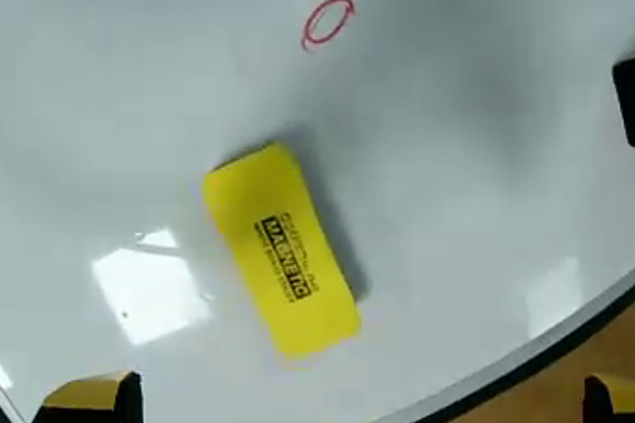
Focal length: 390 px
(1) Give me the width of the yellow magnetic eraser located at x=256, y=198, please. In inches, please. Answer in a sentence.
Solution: Width-wise, the yellow magnetic eraser located at x=256, y=198 comes in at 1.8 in.
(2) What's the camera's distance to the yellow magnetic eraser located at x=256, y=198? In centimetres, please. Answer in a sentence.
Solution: Measured from the camera, the yellow magnetic eraser located at x=256, y=198 is 18.6 cm away.
